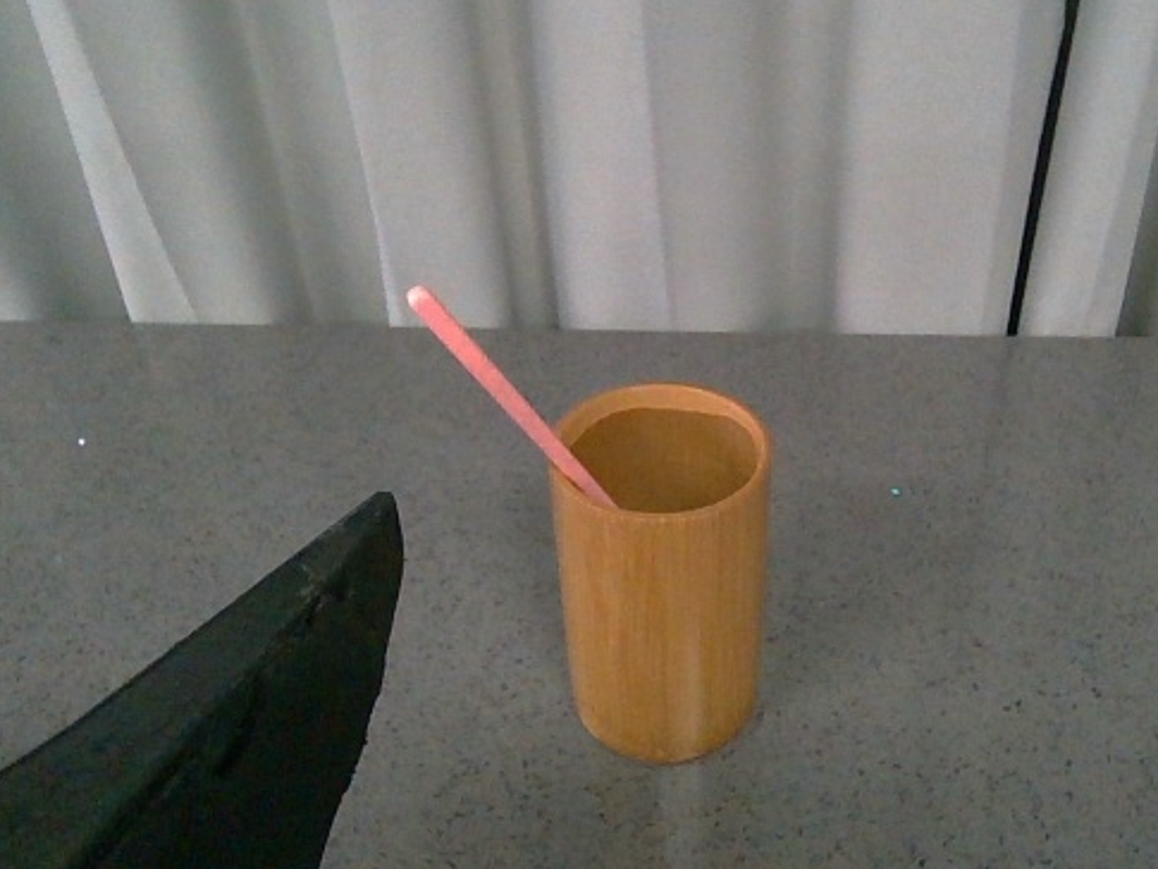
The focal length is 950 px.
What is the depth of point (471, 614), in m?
0.441
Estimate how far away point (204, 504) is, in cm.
51.1
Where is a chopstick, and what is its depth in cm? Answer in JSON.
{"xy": [504, 390], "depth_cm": 30.1}
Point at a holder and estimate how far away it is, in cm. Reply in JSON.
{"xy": [660, 578], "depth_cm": 32.1}
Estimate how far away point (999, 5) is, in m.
0.532
